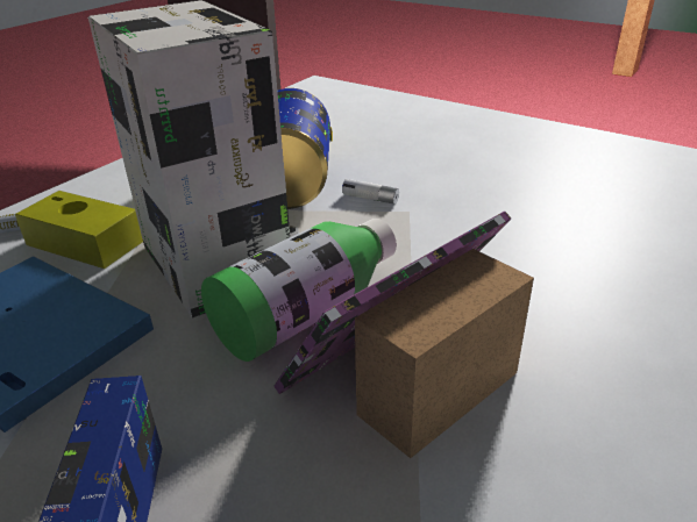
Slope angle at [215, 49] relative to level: 90 degrees
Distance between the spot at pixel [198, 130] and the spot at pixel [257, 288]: 9.7 centimetres
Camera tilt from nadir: 57 degrees
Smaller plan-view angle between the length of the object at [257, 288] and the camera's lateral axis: 44 degrees
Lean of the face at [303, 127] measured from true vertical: 62 degrees
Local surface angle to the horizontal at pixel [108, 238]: 90 degrees
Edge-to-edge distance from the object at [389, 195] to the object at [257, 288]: 9.3 centimetres
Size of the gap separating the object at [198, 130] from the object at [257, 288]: 0.6 centimetres
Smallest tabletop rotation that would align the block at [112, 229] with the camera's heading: 63 degrees
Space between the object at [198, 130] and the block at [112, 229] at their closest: 0.7 centimetres
